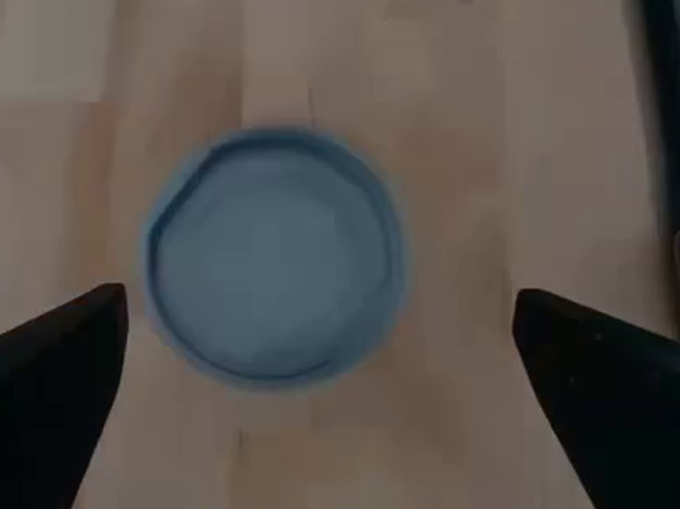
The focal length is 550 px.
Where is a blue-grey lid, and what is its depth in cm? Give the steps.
Position in the image: (273, 245)
Edges: (274, 129), (274, 387)
Apparent span = 387 - 129 = 258 px
True span ≈ 6.5 cm
Distance = focal length · true span / apparent span = 550 · 6.5 / 258 = 13.9 cm
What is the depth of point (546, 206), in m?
0.194
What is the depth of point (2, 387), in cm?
6.5
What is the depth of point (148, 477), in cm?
17.4
